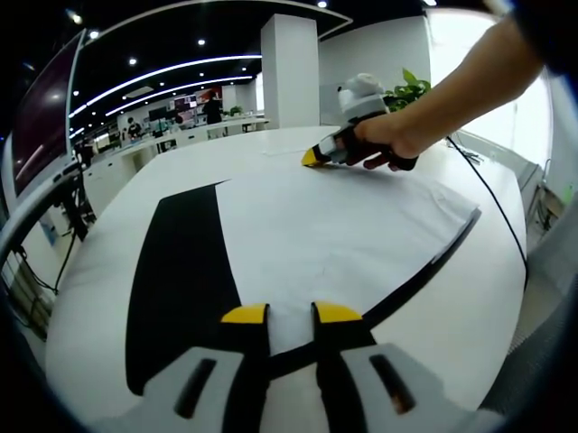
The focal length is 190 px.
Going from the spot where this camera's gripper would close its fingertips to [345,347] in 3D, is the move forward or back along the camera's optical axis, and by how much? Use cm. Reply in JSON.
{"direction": "back", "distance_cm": 5.0}

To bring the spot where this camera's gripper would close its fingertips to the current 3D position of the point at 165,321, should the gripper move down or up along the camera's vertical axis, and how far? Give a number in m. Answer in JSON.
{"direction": "down", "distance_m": 0.021}

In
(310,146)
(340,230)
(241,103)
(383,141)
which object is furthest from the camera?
(241,103)

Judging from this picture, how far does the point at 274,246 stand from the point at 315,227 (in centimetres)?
4.7

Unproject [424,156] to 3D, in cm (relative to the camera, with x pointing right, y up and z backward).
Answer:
(45.7, 20.5, -51.0)

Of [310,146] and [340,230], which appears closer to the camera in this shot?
[340,230]

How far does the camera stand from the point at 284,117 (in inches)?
100.19

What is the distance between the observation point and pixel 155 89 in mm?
3957

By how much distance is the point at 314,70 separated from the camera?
7.604 feet

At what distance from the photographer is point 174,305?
4.66 inches

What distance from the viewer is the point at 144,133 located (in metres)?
3.798

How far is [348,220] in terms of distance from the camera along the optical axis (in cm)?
19.6

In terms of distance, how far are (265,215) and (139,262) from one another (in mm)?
160

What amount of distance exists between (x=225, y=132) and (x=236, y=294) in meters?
4.784

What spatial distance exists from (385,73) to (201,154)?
2856 mm

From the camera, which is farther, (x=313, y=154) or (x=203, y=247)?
(x=313, y=154)

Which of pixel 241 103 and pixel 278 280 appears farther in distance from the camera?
pixel 241 103

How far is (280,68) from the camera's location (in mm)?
2106

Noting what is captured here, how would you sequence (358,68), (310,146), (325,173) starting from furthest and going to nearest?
(358,68)
(310,146)
(325,173)

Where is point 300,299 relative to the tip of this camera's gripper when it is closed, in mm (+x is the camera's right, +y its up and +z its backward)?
(3, 0, -9)

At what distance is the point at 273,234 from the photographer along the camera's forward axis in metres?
0.189

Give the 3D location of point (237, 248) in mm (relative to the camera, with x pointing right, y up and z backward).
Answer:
(-51, -31, -174)

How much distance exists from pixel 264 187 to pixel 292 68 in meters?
2.843

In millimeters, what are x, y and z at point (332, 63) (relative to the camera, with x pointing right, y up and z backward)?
(788, 2907, -2689)

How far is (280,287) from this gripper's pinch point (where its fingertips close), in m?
0.023

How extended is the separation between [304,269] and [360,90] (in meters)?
0.255

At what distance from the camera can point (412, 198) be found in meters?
0.224
